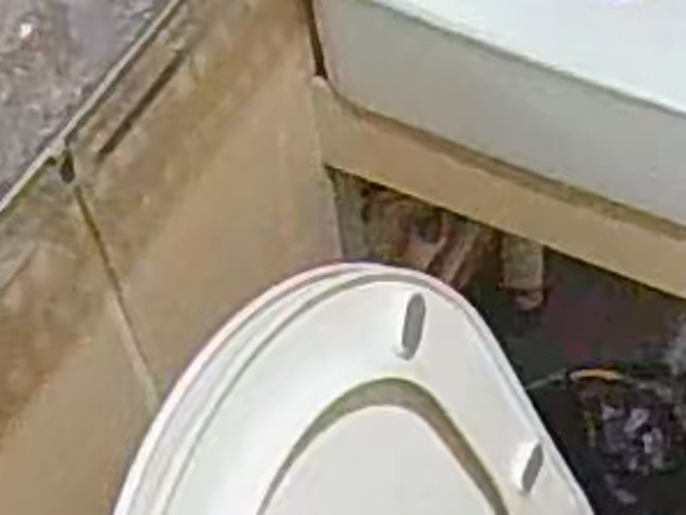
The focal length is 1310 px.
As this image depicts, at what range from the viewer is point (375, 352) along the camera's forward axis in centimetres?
77.0

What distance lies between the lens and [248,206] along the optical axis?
1078 mm

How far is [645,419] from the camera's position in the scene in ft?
4.24

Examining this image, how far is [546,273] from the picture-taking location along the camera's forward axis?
1581mm

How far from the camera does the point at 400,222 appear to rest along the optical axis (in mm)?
1403

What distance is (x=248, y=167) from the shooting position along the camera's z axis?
1049 mm

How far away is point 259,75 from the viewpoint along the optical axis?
1006 mm

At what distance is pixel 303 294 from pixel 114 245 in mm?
209

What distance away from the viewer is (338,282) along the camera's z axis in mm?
766

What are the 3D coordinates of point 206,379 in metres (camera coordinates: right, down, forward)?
(-0.067, 0.063, 0.705)

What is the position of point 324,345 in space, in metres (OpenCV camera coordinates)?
(-0.008, 0.048, 0.745)

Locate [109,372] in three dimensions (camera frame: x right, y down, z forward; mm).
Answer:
(-156, 79, 955)

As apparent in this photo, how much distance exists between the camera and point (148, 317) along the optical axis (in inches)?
38.63
